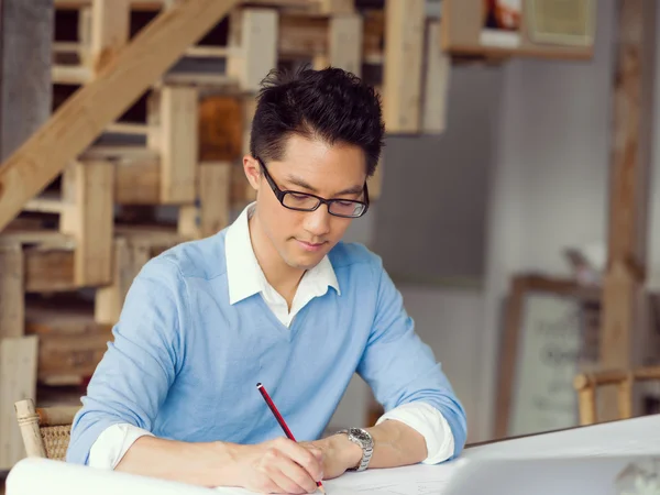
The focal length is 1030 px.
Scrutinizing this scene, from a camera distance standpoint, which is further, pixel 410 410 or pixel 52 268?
pixel 52 268

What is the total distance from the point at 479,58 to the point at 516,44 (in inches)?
8.2

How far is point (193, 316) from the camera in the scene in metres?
1.75

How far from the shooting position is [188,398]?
1.80 meters

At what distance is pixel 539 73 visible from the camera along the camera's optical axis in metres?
5.74

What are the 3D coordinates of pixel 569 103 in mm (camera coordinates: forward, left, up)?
(5645, -1307, 784)

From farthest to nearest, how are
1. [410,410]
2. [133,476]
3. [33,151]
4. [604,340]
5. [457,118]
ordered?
[457,118]
[604,340]
[33,151]
[410,410]
[133,476]

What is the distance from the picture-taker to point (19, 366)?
9.70 feet

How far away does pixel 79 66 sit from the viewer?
11.2ft

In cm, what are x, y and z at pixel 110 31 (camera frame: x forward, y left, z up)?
(316, 67, 66)

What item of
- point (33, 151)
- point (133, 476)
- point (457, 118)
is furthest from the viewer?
point (457, 118)

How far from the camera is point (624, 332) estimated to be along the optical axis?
15.1 feet

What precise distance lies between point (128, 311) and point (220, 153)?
1.67 meters

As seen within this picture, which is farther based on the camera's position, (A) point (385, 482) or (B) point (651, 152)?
(B) point (651, 152)

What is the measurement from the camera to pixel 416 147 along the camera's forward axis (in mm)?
7527

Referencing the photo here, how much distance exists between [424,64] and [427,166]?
3833 millimetres

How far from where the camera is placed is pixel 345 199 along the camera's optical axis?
68.2 inches

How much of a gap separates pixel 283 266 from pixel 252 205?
148 millimetres

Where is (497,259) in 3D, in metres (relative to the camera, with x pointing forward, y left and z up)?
(5.89, -0.96, -0.07)

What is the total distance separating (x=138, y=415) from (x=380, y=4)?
95.6 inches

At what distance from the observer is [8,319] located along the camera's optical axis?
9.64 feet

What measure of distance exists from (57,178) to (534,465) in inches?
101

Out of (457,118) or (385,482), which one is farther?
(457,118)
